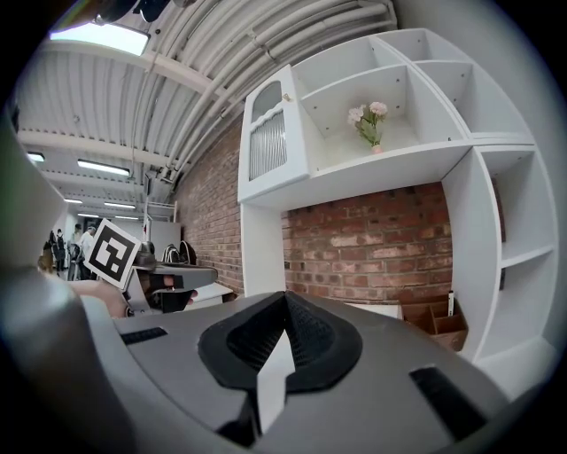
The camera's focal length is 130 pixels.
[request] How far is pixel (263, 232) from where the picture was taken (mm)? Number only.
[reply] 569
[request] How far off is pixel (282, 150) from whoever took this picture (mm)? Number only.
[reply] 388
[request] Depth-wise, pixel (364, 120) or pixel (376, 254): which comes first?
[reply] pixel (364, 120)
